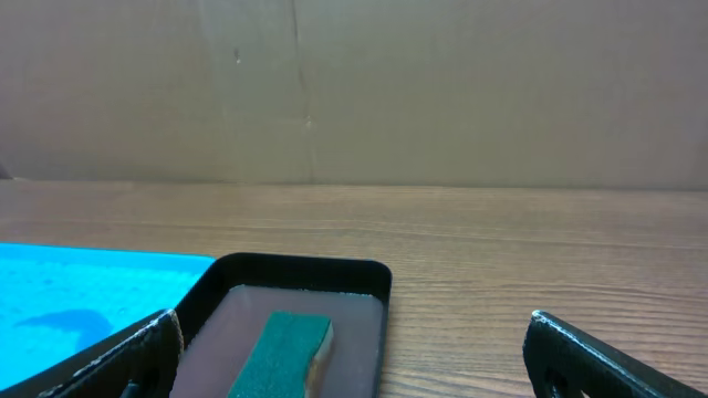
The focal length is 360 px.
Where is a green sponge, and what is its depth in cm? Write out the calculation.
Location: (281, 370)
Opposite edges: (253, 349), (321, 371)
Size in the image = √((321 − 253)² + (371 − 349)²) = 71 px
Real size ≈ 5.5 cm
Distance = focal length × real size / size in the image = 360 × 5.5 / 71 = 27.9 cm
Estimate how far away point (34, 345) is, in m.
0.333
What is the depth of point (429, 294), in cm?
37.4
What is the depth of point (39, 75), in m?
0.658
